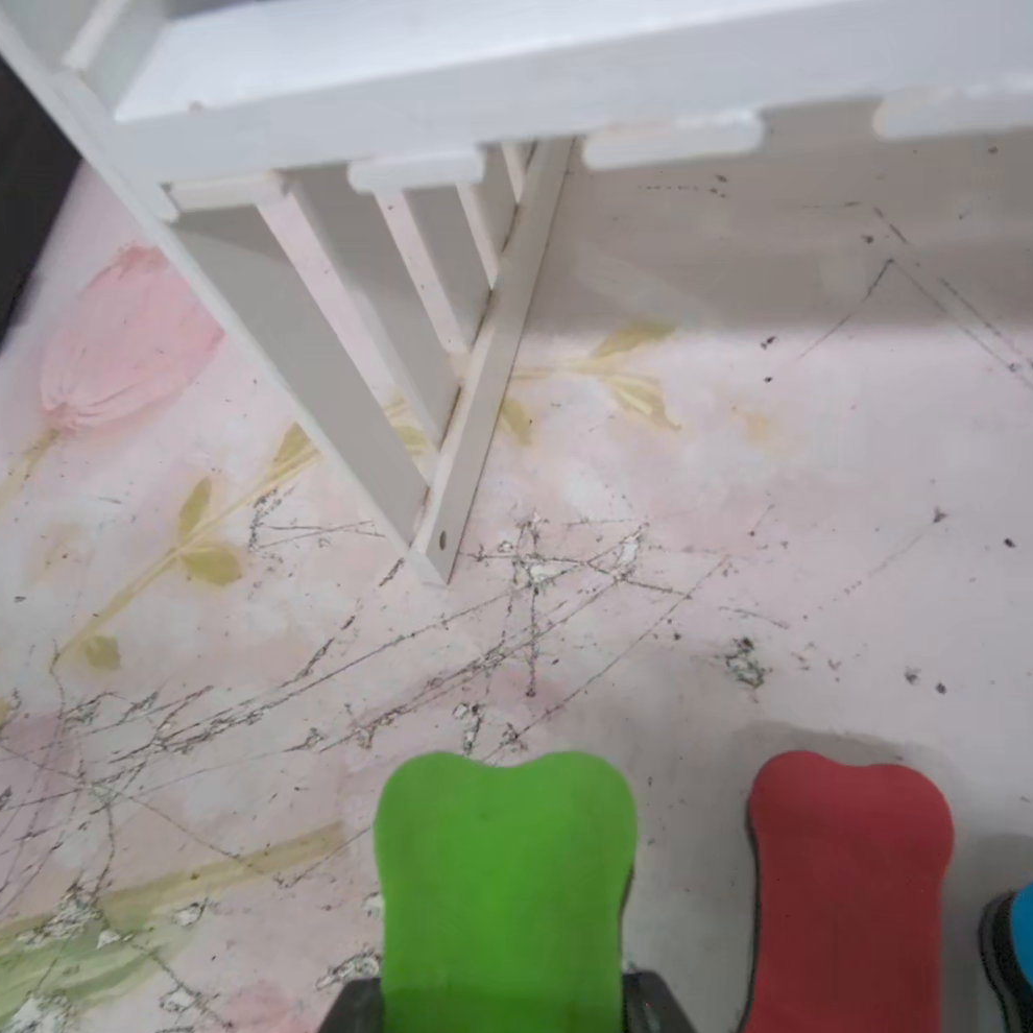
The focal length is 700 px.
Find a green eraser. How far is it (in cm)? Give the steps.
Pixel: (505, 857)
Opposite edges: (384, 1001), (622, 1003)
Size in pixels = √((622 - 384)² + (1003 - 1001)²) = 238 px
Physical size ≈ 2.9 cm
Depth = focal length × physical size / size in pixels = 700 × 2.9 / 238 = 8.5 cm
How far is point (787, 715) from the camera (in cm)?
17.9
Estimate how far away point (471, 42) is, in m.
0.078
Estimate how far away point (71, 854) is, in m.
0.226
